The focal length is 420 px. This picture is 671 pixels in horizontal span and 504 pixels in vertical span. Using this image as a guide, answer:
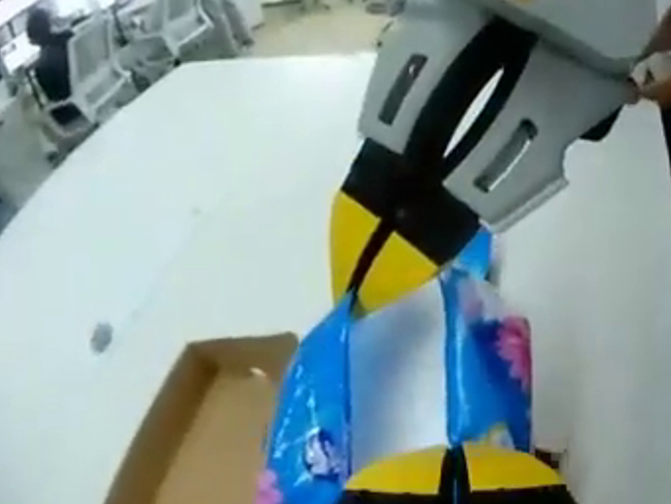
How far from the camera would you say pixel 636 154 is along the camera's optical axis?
45.4 centimetres

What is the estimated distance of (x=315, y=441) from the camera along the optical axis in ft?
0.44

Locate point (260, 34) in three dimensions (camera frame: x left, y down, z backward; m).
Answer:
(0.852, -2.069, -3.641)

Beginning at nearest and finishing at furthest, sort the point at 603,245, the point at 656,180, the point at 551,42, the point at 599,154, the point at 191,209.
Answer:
the point at 551,42, the point at 603,245, the point at 656,180, the point at 599,154, the point at 191,209

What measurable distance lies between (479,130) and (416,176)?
26mm

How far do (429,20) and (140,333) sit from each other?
0.44 meters

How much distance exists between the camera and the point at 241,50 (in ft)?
11.04

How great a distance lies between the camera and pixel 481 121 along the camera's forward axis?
12.4 cm

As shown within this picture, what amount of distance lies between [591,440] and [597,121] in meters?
0.27

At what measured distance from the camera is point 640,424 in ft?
0.81

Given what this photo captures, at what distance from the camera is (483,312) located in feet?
0.50

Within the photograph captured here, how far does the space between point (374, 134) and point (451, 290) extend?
66 mm

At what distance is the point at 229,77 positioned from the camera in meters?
0.89

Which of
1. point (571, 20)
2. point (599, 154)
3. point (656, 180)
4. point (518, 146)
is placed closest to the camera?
point (571, 20)

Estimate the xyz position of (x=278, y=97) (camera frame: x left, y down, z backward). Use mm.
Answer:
(120, -285, -745)

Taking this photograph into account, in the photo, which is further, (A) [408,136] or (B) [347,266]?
(B) [347,266]

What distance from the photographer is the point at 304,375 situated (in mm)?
153

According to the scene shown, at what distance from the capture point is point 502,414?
0.414 feet

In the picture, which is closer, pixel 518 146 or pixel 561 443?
pixel 518 146

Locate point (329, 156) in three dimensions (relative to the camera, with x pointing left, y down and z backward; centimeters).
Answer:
(1.2, -13.2, -57.3)

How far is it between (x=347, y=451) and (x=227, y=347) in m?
0.20

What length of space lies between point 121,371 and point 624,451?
49.4 cm

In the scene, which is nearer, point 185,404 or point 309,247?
point 185,404
